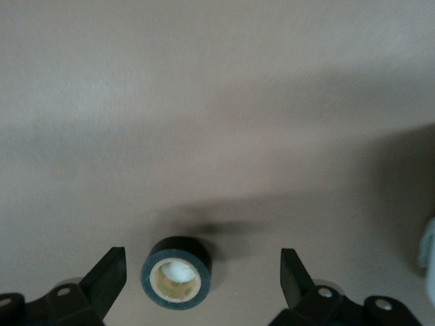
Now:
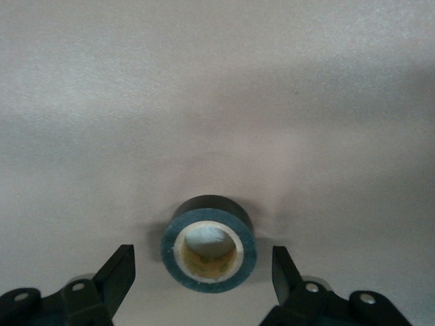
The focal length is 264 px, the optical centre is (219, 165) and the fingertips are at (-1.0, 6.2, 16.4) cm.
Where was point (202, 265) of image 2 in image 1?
[173, 288]
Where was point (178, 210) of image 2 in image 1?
[154, 247]
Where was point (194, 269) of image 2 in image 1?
[166, 292]
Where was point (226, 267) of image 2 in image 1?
[190, 291]
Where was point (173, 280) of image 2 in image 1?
[152, 299]
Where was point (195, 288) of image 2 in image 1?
[166, 306]
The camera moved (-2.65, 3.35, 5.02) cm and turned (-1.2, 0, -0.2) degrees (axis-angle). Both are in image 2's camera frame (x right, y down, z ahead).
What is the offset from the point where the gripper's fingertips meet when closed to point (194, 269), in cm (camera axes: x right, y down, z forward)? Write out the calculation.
Match in image 1: (166, 292)
Lens distortion: small
With the camera's turn undone = (166, 292) rotated by (1.2, 0, 0.2) degrees = (166, 285)
Parallax in x = 166 - 194 = -28 px
Pixels from centre = 166 - 219 = -53 px
Depth = (focal length · move right - pixels from centre · move ahead) / parallax = (264 · (-2.65) - (-53) · 5.02) / (-28) = (-699.6 - (-266.06)) / (-28) = -433.54 / (-28) = 15.5 cm
Right of the camera = (x - centre x) · depth / focal length = (194 - 219) · 15.5 / 264 = -1.5 cm
Down from the camera = (y - centre y) · depth / focal length = (269 - 165) · 15.5 / 264 = 6.1 cm
Offset = (right, down, depth) - fingertips = (-1.5, 6.1, 15.5) - (-1.0, 6.2, 16.4) = (-0.5, -0.1, -0.9) cm
Between the fingers? yes
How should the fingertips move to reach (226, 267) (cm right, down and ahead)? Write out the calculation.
Match in image 1: (190, 291)
Lens distortion: small
With the camera's turn undone = (190, 291) rotated by (1.2, 0, 0.2) degrees = (190, 284)
Parallax in x = 190 - 226 = -36 px
Pixels from centre = 190 - 219 = -29 px
Depth = (focal length · move right - pixels from centre · move ahead) / parallax = (264 · (-2.65) - (-29) · 5.02) / (-36) = (-699.6 - (-145.58)) / (-36) = -554.02 / (-36) = 15.4 cm
Right of the camera = (x - centre x) · depth / focal length = (226 - 219) · 15.4 / 264 = 0.4 cm
Down from the camera = (y - centre y) · depth / focal length = (267 - 165) · 15.4 / 264 = 6.0 cm
Offset = (right, down, depth) - fingertips = (0.4, 6.0, 15.4) - (-1.0, 6.2, 16.4) = (1.4, -0.2, -1.0) cm
Between the fingers? yes
